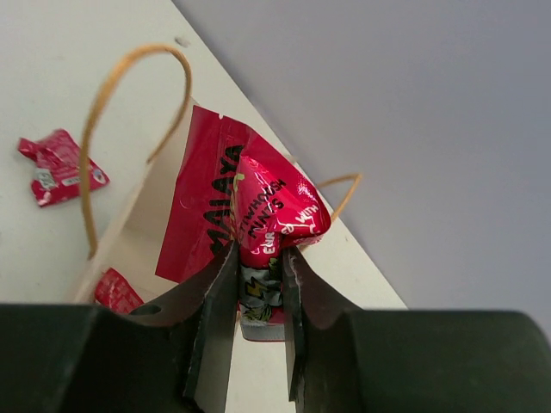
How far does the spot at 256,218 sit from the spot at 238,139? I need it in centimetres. 3.9cm
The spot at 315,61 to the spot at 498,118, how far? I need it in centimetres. 29.6cm
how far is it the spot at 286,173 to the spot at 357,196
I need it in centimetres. 53.0cm
